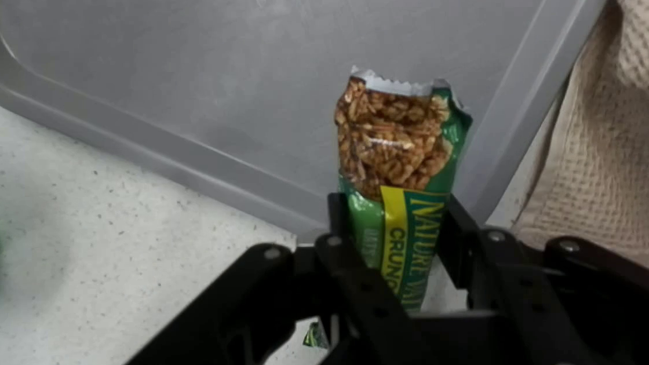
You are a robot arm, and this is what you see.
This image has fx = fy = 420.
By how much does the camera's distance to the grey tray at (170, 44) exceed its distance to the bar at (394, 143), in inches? 3.2
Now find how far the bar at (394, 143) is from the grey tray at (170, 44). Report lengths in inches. 5.7
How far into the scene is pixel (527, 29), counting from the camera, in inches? 7.9
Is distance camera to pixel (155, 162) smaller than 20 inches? Yes
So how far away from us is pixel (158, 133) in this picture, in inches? 9.0
